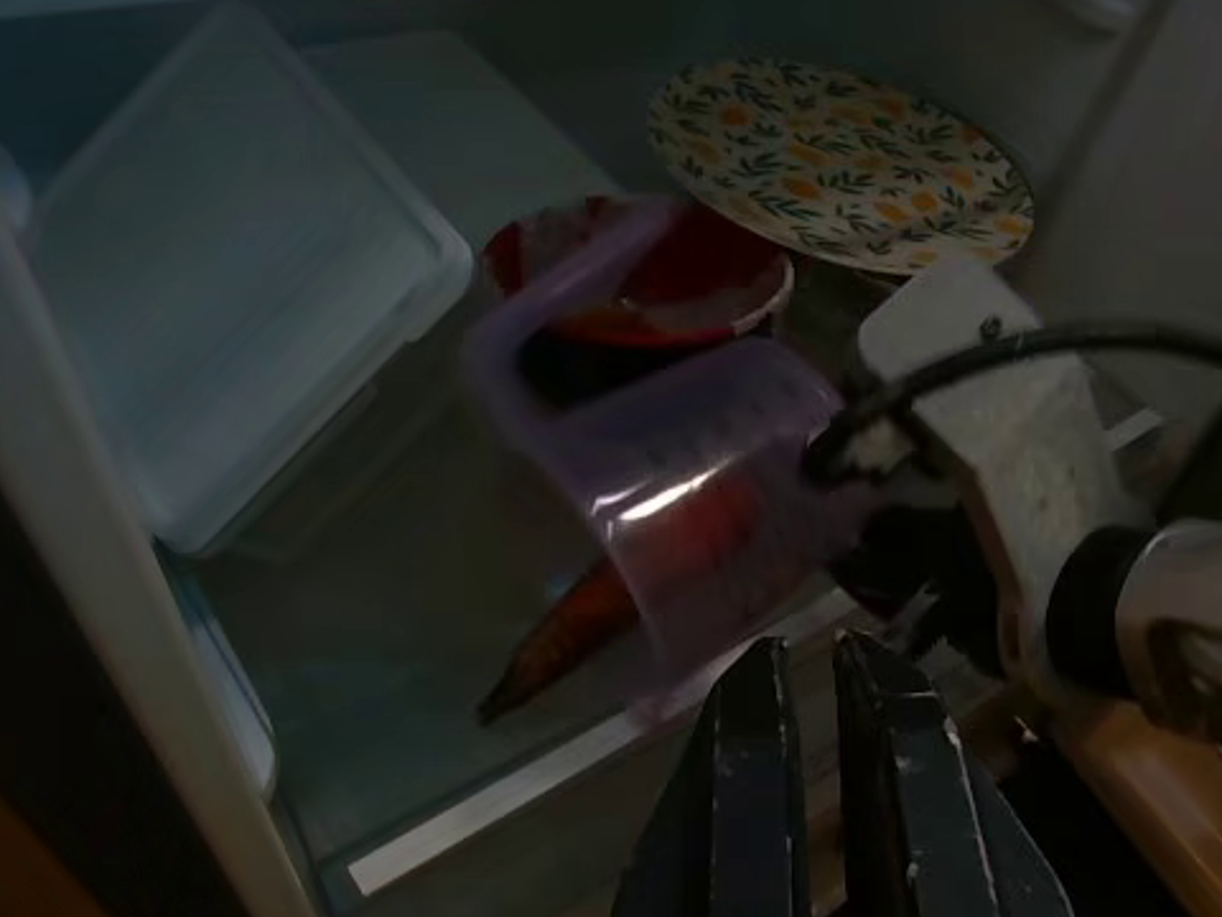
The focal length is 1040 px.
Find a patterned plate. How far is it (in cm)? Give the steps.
Pixel: (854, 171)
Edges: (650, 108), (1029, 226)
Size in the image = √((1029 − 650)² + (226 − 108)²) = 397 px
True size ≈ 18.0 cm
Distance = focal length × true size ÷ size in the image = 1040 × 18.0 ÷ 397 = 47.2 cm
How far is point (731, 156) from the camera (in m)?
0.47
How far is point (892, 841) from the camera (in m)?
0.08
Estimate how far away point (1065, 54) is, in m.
0.48
